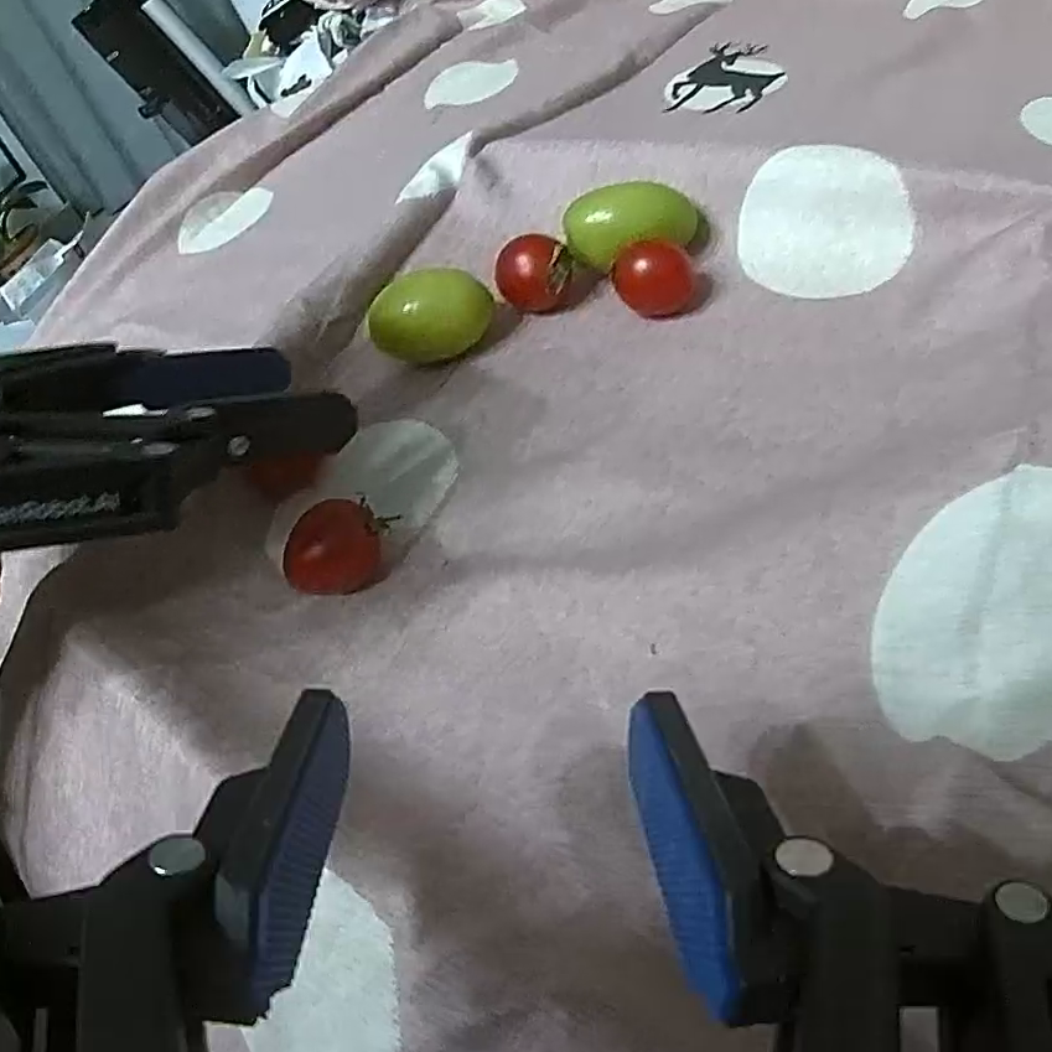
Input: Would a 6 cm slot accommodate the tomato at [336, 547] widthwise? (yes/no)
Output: yes
